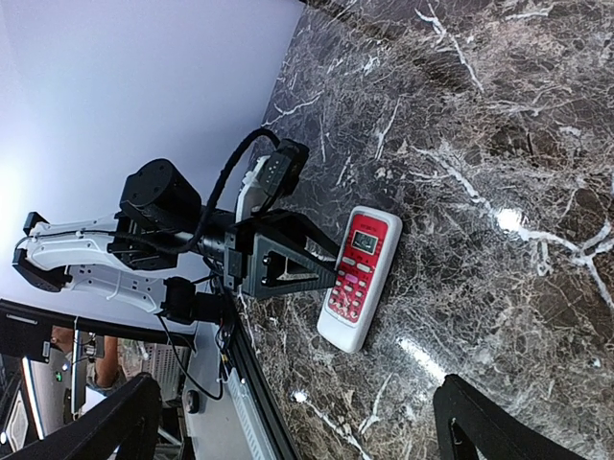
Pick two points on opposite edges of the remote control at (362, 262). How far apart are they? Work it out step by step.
Actual size ≈ 13.3 cm
Edge pixels: (337, 347), (379, 210)
Size in pixels = sqrt((379 - 337)^2 + (347 - 210)^2) = 143 px
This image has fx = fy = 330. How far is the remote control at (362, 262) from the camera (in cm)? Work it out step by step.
Distance = focal length * actual size / size in pixels = 330 * 13.3 / 143 = 30.7 cm
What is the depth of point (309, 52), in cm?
56.7
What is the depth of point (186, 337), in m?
0.905
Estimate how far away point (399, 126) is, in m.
0.307
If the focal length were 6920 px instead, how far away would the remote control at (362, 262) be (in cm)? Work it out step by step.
Distance = focal length * actual size / size in pixels = 6920 * 13.3 / 143 = 643.6 cm
